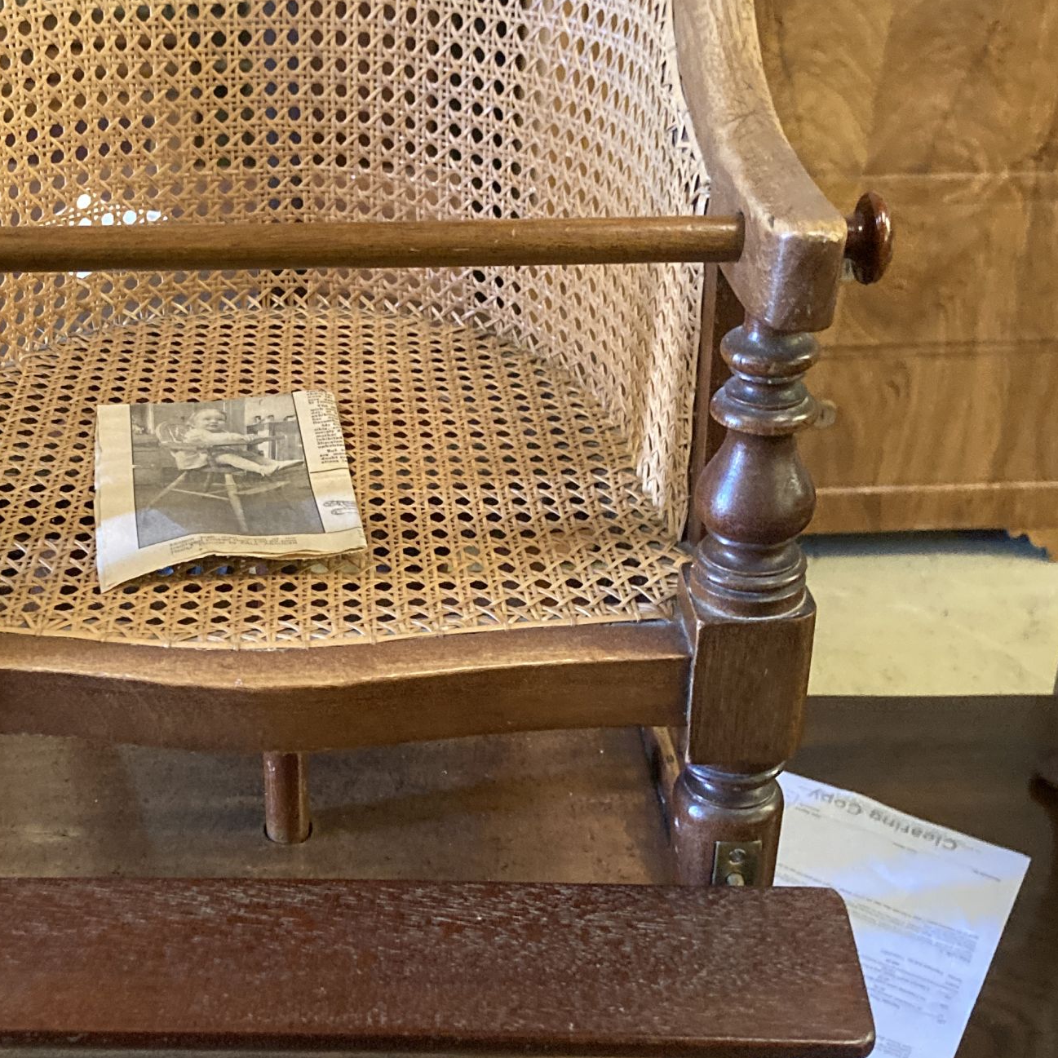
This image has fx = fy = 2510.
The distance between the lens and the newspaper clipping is 91.8 centimetres.
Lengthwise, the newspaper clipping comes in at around 9.3 centimetres.
